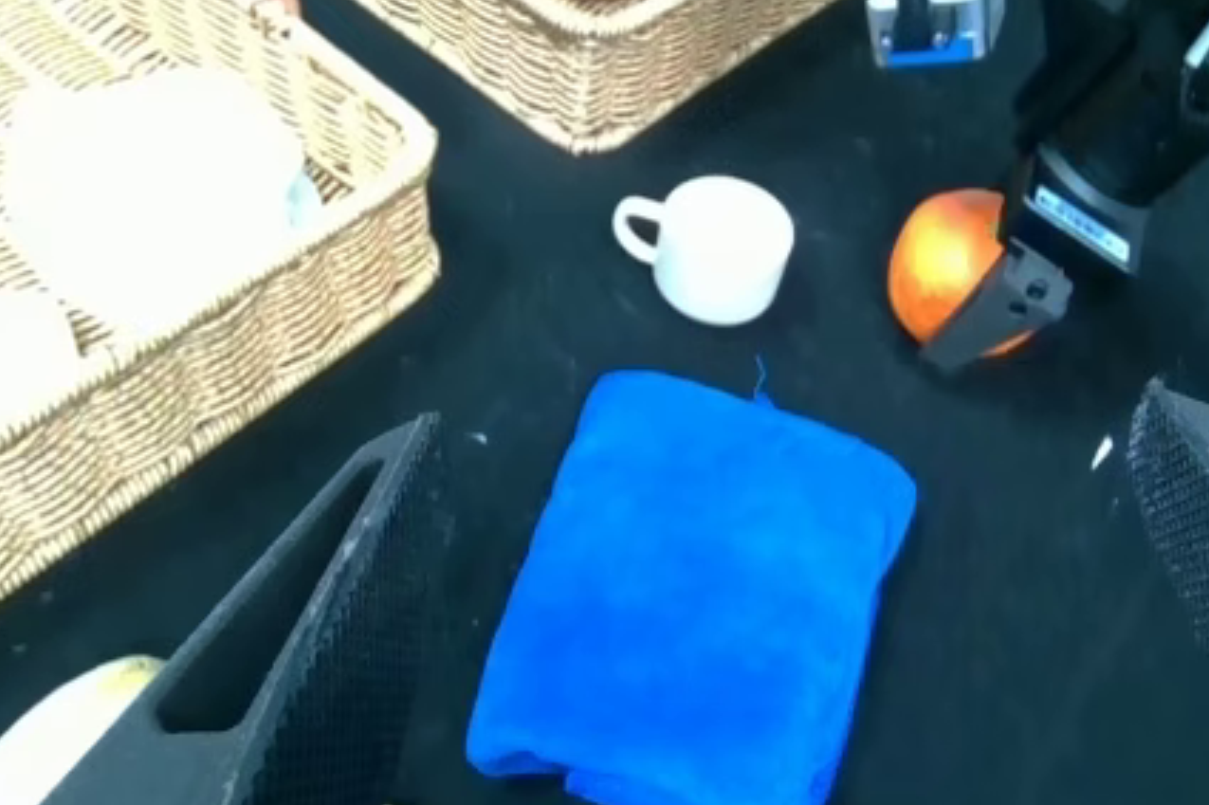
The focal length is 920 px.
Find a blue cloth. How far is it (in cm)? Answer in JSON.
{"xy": [686, 624], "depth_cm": 28.9}
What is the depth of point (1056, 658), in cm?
34.4
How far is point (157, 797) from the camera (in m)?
0.069
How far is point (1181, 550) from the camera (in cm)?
10.7
